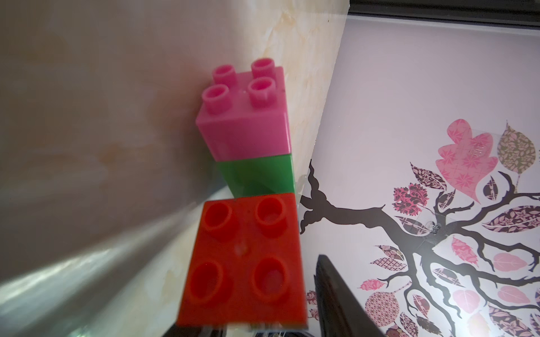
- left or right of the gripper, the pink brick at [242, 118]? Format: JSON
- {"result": "left"}
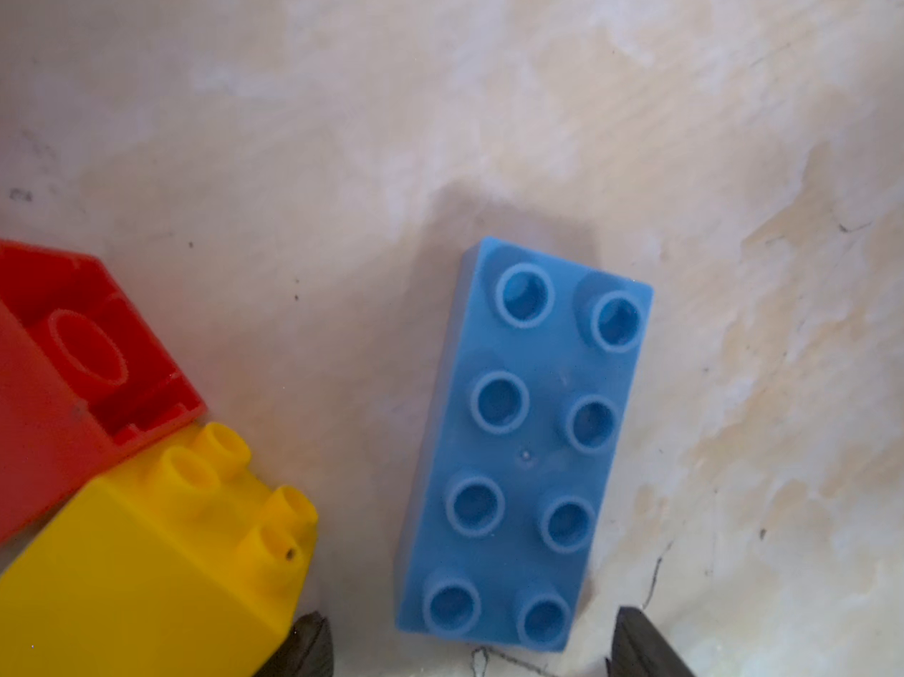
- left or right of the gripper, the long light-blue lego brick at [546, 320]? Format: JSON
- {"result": "right"}
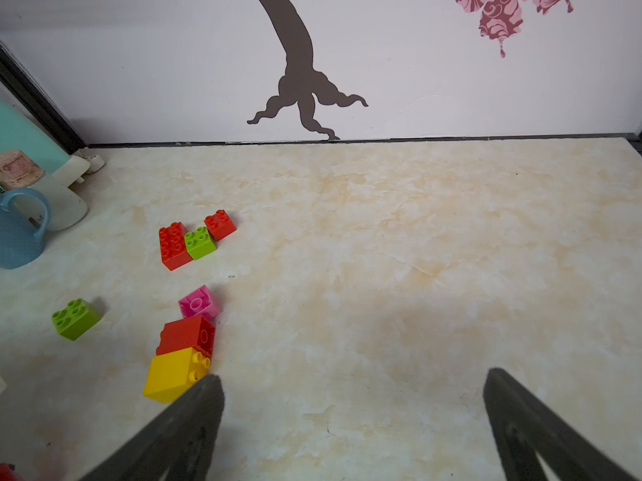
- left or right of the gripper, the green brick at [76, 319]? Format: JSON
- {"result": "left"}
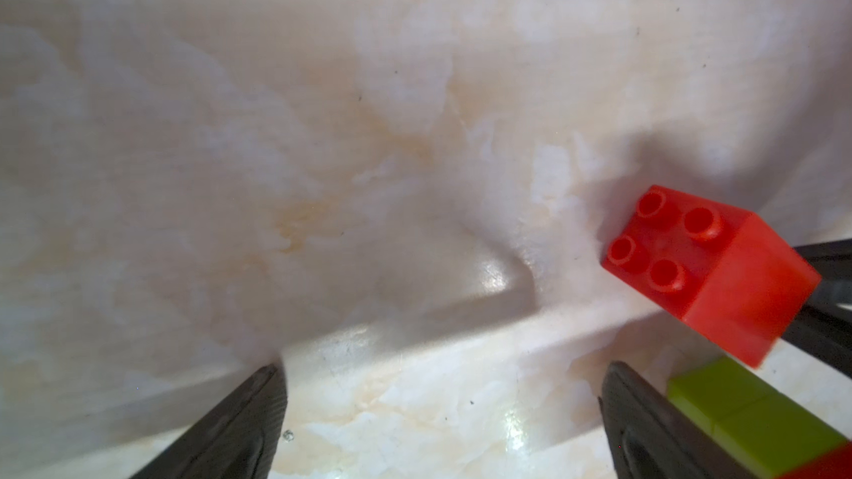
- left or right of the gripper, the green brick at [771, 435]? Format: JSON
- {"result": "right"}
